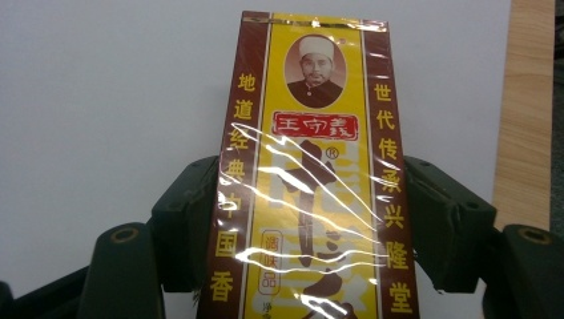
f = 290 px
Q: Could you check which is nearer to the camera, the surface at (531, 154) or the surface at (355, 242)?
A: the surface at (355, 242)
Q: Give me the range from the camera to the yellow-and-maroon spice box seen at (313, 180).
A: 86 millimeters
Q: How far away does the surface at (194, 105) sit from the point where this was shot?
A: 156 millimeters
Q: The surface at (472, 75) is less than 370 millimeters from camera, true?
A: yes
Q: Along the viewing direction, how far away is the surface at (141, 261)?
A: 56 millimeters
Q: Find the real distance, not the image one, between the surface at (303, 117) and the surface at (472, 75).
A: 135 millimeters
